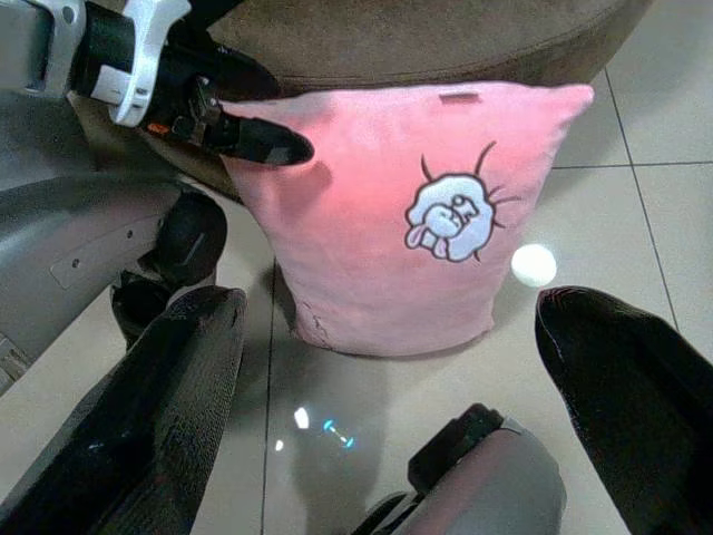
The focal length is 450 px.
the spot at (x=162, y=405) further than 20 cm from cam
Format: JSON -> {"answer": false}
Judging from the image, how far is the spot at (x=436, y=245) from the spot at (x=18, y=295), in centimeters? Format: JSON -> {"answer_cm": 28.0}
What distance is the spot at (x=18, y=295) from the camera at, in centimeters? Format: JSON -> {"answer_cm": 25.2}
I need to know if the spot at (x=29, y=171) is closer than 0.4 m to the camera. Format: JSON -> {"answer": false}
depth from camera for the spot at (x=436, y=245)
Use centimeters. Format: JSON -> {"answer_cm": 36.5}
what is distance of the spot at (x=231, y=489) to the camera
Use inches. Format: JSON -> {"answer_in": 23.0}
